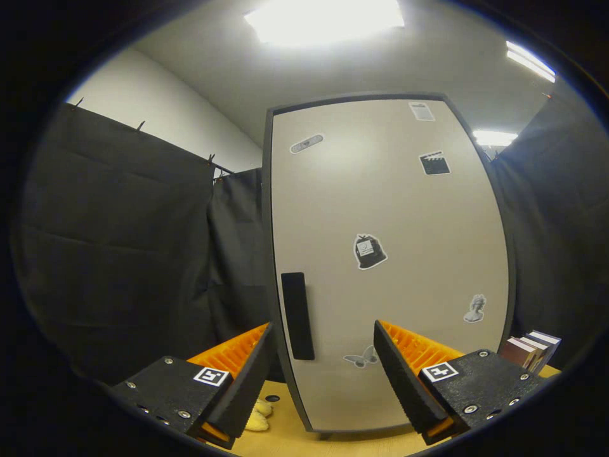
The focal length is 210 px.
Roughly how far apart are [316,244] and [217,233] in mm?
1025

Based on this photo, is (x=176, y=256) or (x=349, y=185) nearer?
(x=349, y=185)

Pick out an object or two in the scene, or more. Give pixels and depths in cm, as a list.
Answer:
- dark handle [297,315]: 23.2 cm
- cabinet [387,254]: 23.6 cm

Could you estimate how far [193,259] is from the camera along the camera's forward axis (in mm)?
1029

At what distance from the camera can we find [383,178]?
26.0 cm

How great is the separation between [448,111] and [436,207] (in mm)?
247

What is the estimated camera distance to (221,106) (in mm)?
1890

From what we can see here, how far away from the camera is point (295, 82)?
1624 mm

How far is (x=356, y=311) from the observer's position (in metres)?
0.228

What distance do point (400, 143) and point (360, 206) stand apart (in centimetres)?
13.7

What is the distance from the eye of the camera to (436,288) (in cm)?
20.9

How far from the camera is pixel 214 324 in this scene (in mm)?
931

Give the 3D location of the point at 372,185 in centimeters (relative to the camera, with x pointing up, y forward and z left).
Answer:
(6.6, 26.2, -9.0)

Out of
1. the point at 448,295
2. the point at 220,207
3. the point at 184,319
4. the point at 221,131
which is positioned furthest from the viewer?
the point at 221,131

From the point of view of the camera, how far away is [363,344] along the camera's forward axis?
0.215 meters

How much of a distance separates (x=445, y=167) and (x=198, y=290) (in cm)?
115.5

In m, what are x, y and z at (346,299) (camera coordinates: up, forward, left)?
(-0.099, 0.235, -0.049)
